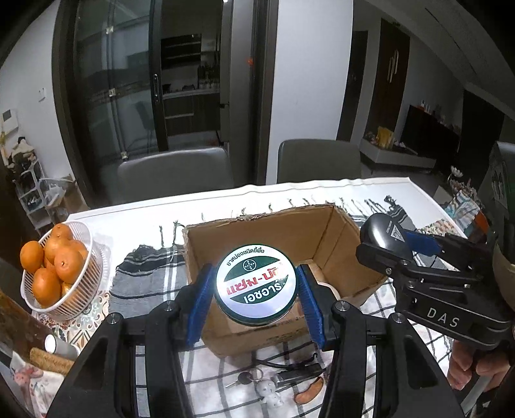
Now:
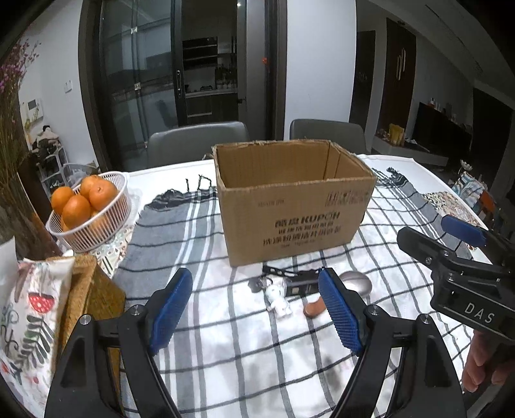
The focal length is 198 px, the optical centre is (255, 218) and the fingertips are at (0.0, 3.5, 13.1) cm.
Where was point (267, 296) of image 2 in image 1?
[258, 391]
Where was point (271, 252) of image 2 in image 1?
[259, 339]
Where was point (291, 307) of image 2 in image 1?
[281, 399]
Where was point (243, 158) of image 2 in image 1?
[224, 236]
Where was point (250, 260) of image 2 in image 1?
[237, 350]
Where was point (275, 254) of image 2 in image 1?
[263, 341]
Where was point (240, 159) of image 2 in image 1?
[220, 238]
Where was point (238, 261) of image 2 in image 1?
[225, 353]
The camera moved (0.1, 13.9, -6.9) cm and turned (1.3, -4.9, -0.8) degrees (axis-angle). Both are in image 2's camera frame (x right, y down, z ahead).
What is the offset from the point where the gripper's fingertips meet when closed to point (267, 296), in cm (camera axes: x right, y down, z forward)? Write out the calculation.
In image 1: (258, 391)
Lens distortion: too large to triangulate
Estimated depth ~ 26.0 cm
Right of the camera ~ 1.7 cm
Down from the camera ~ 10.8 cm
From the fingertips = (right, down, depth) - fingertips = (1.7, 10.8, 26.0) - (0.0, 3.5, 13.1) = (1.7, 7.3, 12.9) cm
Would closing now pinch that exact spot? no
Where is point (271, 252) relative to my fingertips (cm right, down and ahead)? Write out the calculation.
In image 1: (259, 339)
Lens distortion: too large to triangulate
Estimated depth ~ 30.7 cm
Right of the camera = (x - centre x) * depth / focal length = (271 - 255) * 30.7 / 198 = 2.5 cm
Down from the camera = (y - centre y) * depth / focal length = (252 - 218) * 30.7 / 198 = 5.3 cm
From the fingertips = (right, down, depth) - fingertips = (2.5, 5.3, 30.7) - (0.0, 3.5, 13.1) = (2.5, 1.8, 17.6) cm
Would closing now pinch that exact spot? no
